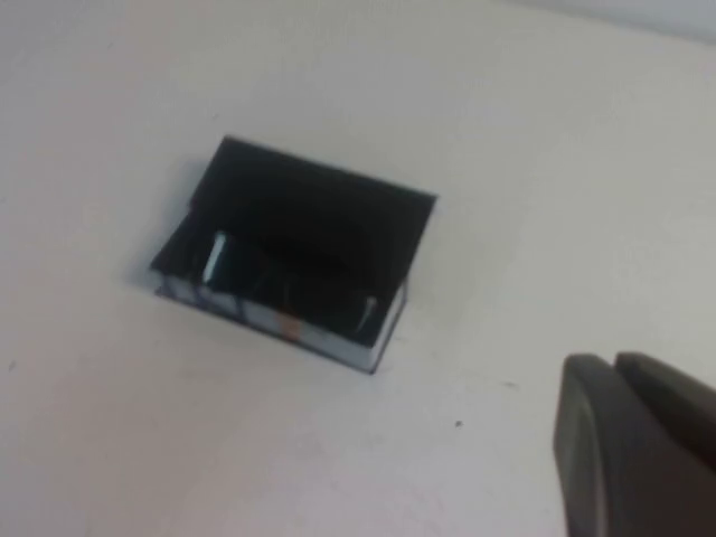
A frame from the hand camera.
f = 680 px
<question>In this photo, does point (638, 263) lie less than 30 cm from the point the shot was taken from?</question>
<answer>No</answer>
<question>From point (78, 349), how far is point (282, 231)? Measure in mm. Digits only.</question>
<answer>163</answer>
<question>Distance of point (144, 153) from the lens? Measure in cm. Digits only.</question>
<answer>58.7</answer>
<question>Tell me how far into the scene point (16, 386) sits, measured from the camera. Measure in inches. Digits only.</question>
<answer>18.1</answer>
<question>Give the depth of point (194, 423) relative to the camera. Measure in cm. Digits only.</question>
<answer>44.0</answer>
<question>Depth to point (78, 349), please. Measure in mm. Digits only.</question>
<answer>474</answer>
